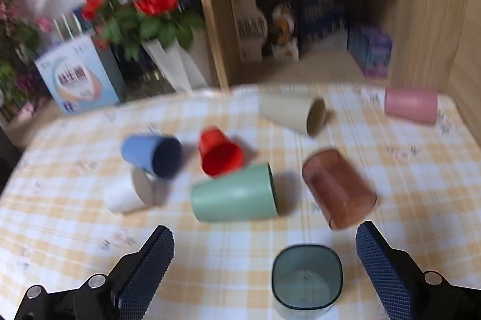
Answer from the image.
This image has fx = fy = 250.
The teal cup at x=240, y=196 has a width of 6.1 centimeters.
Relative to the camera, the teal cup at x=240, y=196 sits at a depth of 30.0 centimeters.
